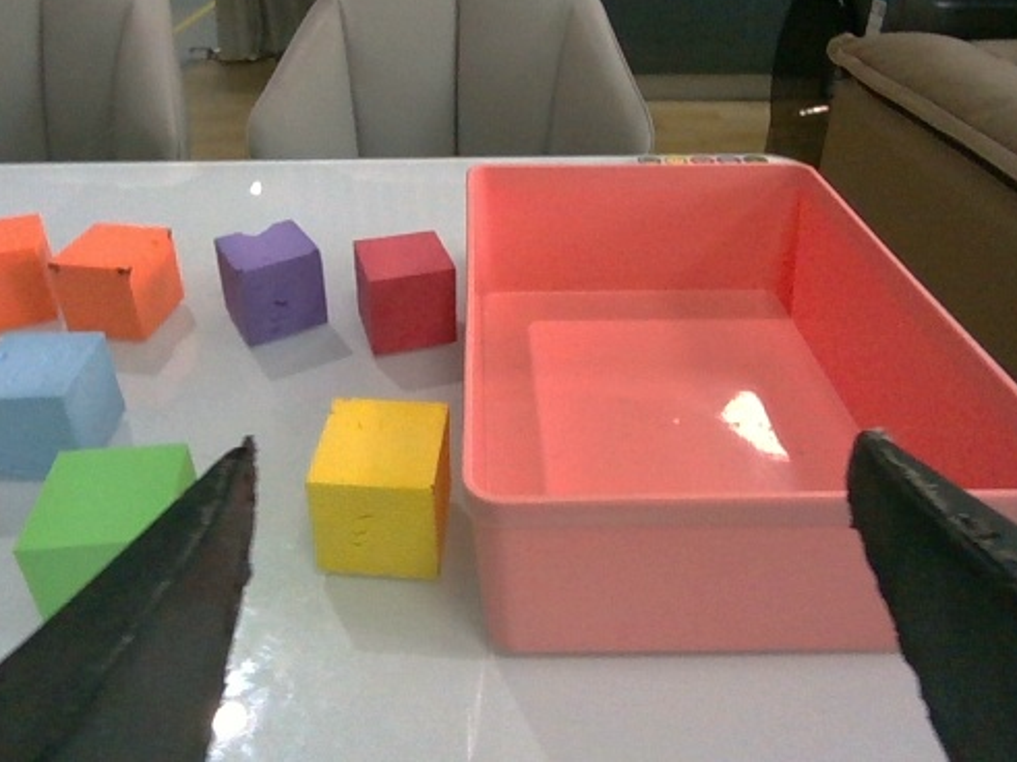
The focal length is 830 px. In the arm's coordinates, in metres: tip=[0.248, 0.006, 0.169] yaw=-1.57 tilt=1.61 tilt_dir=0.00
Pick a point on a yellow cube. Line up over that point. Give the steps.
Yellow cube: at (378, 481)
Going straight down, the gripper lands: below the image
Offset right in the image ≈ -0.047 m
Offset up in the image ≈ 0.210 m
Image right, in the arm's axes = (cos(yaw), sin(yaw)) = (cos(-1.57), sin(-1.57)) = (0.001, -1.000)
Image up, in the arm's axes = (-sin(yaw), cos(yaw)) = (1.000, 0.001)
Move = offset right * image right + offset up * image up = -0.047 * (0.001, -1.000) + 0.210 * (1.000, 0.001) = (0.210, 0.047) m
Target = tip + move = (0.248, 0.006) + (0.210, 0.047) = (0.458, 0.053) m
Length of the move = sqrt(0.210^2 + 0.047^2) = 0.215 m
Already lined up (within 0.02 m)? 0.215 >= 0.02, so no
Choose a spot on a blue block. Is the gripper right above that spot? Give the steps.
Blue block: at (46, 398)
Going straight down, the gripper lands: below the image
Offset right in the image ≈ -0.229 m
Offset up in the image ≈ 0.277 m
Image right, in the arm's axes = (cos(yaw), sin(yaw)) = (cos(-1.57), sin(-1.57)) = (0.001, -1.000)
Image up, in the arm's axes = (-sin(yaw), cos(yaw)) = (1.000, 0.001)
Move = offset right * image right + offset up * image up = -0.229 * (0.001, -1.000) + 0.277 * (1.000, 0.001) = (0.277, 0.229) m
Target = tip + move = (0.248, 0.006) + (0.277, 0.229) = (0.525, 0.235) m
Length of the move = sqrt(0.277^2 + 0.229^2) = 0.359 m
Lined up (within 0.02 m)? 0.359 >= 0.02, so no
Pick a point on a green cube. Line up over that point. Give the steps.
Green cube: at (102, 493)
Going straight down, the gripper lands: below the image
Offset right in the image ≈ -0.171 m
Offset up in the image ≈ 0.203 m
Image right, in the arm's axes = (cos(yaw), sin(yaw)) = (cos(-1.57), sin(-1.57)) = (0.001, -1.000)
Image up, in the arm's axes = (-sin(yaw), cos(yaw)) = (1.000, 0.001)
Move = offset right * image right + offset up * image up = -0.171 * (0.001, -1.000) + 0.203 * (1.000, 0.001) = (0.203, 0.171) m
Target = tip + move = (0.248, 0.006) + (0.203, 0.171) = (0.451, 0.177) m
Length of the move = sqrt(0.203^2 + 0.171^2) = 0.265 m
Already lined up (within 0.02 m)? 0.265 >= 0.02, so no
